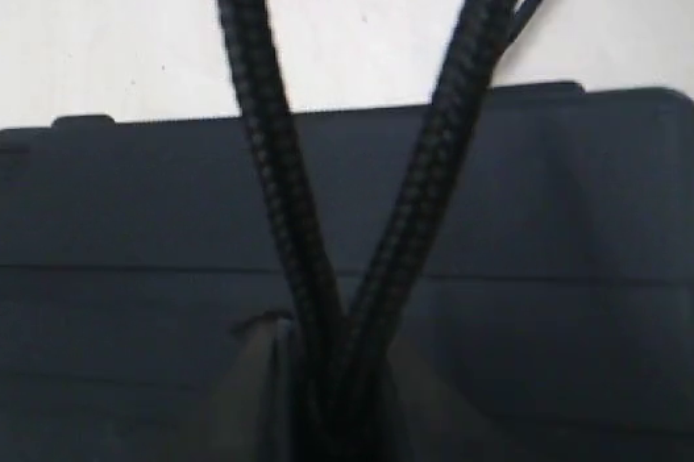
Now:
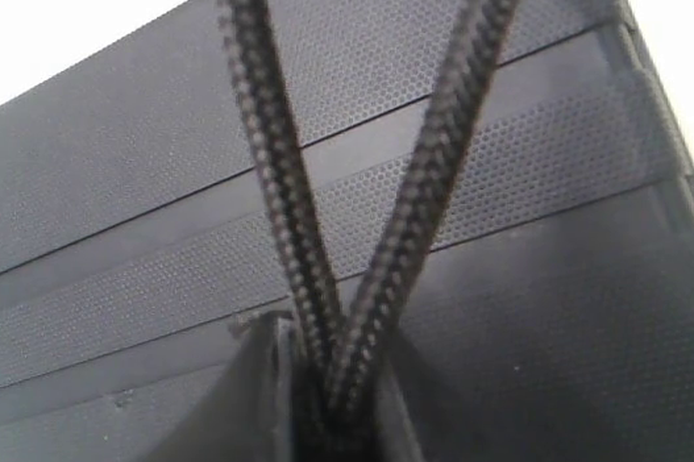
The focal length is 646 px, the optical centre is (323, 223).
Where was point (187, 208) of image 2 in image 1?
[260, 283]
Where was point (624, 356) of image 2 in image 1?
out of view
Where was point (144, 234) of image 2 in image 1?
[210, 289]
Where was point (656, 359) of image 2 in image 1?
out of view
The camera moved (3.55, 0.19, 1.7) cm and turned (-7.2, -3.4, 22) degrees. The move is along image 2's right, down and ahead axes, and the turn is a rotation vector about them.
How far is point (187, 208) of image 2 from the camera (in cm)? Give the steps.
Match in image 1: (260, 283)
Lens distortion: small
Corrected for the turn = (260, 283) rotated by (7.2, 3.4, -22) degrees = (309, 215)
Parallax in x = 309 - 187 = 122 px
Pixels from centre = 309 - 323 = -14 px
Depth = (focal length × move right - pixels from centre × move ahead) / parallax = (646 × 3.55 - (-14) × 1.7) / 122 = (2293.3 - (-23.8)) / 122 = 2317.1 / 122 = 19.0 cm
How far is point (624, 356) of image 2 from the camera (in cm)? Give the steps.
Match in image 1: out of view, so can't triangulate
Estimated depth ≈ 13.8 cm
